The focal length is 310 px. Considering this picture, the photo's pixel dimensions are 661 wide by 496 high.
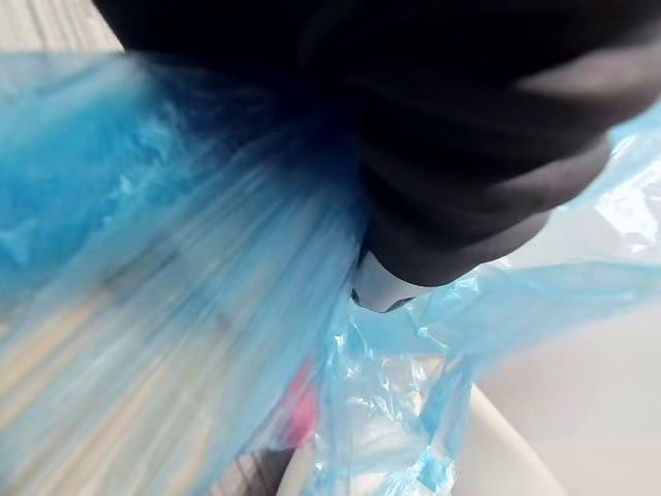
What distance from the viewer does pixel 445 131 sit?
6.7cm

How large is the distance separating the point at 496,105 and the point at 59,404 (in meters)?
0.191

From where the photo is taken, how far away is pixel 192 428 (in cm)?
15.4

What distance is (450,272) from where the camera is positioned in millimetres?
80

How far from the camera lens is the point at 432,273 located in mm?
81

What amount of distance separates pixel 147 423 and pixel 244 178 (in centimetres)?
12.7

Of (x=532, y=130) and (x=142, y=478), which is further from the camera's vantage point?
(x=142, y=478)

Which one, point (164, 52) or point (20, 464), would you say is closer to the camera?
point (164, 52)

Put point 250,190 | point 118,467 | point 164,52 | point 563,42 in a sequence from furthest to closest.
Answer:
point 118,467, point 250,190, point 164,52, point 563,42

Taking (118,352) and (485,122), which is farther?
(118,352)

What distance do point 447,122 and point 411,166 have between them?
0.049ft

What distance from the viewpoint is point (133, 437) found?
0.144 metres

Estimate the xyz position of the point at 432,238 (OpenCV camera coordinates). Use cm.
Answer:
(2.2, -0.5, 7.2)

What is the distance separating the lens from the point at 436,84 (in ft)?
0.201

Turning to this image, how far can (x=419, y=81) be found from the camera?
0.205ft

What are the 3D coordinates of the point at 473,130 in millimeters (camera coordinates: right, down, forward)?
(27, -26, 63)

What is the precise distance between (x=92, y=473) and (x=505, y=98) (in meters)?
0.198

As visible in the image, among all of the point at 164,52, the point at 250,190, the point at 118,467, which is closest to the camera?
the point at 164,52

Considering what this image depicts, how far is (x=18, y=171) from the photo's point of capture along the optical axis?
0.458ft

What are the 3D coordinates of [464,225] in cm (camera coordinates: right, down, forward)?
(2.7, -0.7, 6.7)

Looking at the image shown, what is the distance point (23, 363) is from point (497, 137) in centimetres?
19.5

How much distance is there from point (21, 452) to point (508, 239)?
0.623 feet

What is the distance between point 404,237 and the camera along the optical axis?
0.243ft
